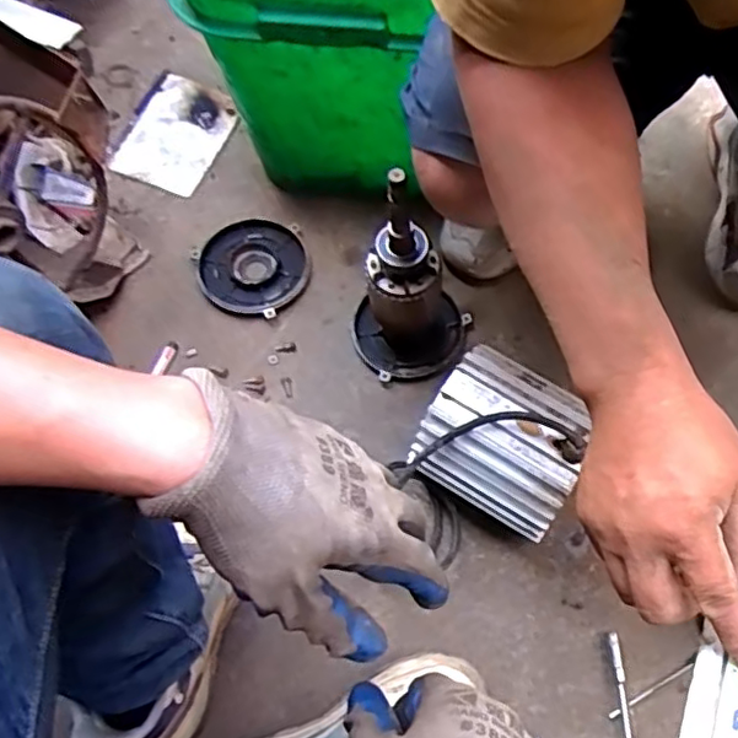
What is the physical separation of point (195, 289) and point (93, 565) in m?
0.50

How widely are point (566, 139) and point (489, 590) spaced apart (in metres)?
0.51

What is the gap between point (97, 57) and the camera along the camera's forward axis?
99.1 cm

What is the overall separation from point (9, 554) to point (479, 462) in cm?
39.1

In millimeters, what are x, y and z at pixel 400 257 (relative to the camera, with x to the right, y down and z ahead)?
(37, -103, 670)

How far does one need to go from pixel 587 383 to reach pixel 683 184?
2.155ft

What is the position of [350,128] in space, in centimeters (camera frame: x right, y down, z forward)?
(-1.1, -26.3, 80.8)

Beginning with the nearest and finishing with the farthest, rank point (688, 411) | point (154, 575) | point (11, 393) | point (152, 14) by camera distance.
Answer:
point (11, 393) → point (688, 411) → point (154, 575) → point (152, 14)

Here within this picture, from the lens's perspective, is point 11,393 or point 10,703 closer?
point 11,393

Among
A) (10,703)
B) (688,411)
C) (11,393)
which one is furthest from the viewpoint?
(10,703)

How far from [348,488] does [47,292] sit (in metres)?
0.19

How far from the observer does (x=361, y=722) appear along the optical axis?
33.4 cm

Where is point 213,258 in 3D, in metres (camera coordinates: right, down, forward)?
(-0.171, -0.125, 0.872)

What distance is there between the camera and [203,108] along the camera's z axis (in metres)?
0.98

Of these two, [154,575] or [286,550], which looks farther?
[154,575]

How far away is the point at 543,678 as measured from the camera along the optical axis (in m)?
0.68

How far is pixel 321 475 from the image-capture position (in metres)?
0.31

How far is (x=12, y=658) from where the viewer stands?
36.3 cm

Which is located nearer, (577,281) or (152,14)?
(577,281)

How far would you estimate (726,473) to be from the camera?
0.32m

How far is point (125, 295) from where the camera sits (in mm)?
863

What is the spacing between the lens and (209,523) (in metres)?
0.28

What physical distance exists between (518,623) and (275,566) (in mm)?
490
